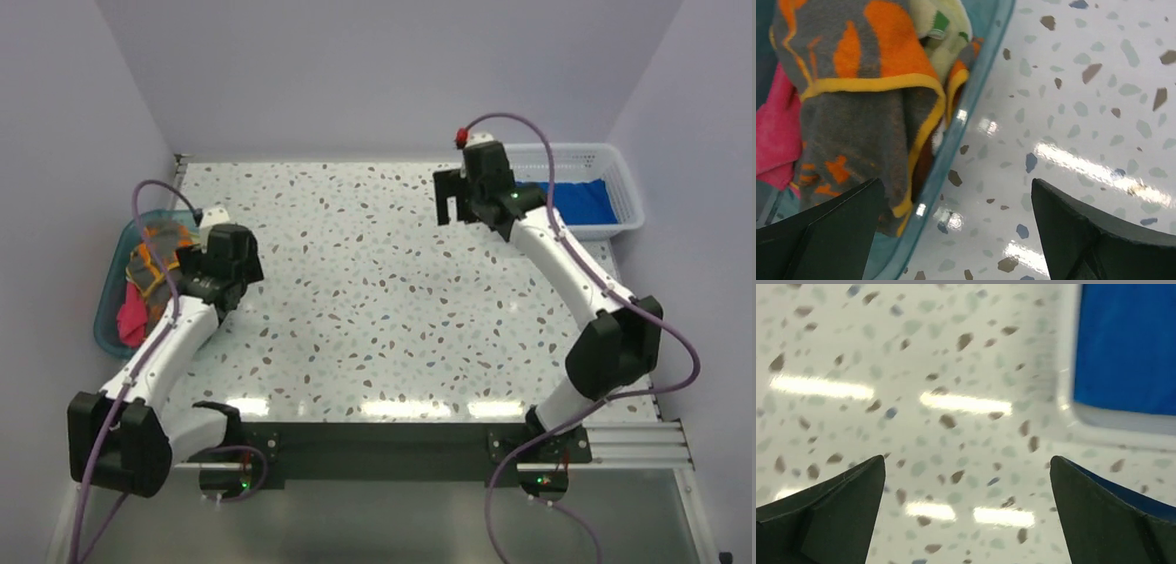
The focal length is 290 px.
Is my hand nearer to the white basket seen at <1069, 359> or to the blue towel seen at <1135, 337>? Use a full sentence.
Checking the white basket seen at <1069, 359> against the blue towel seen at <1135, 337>, the one nearer my gripper is the white basket.
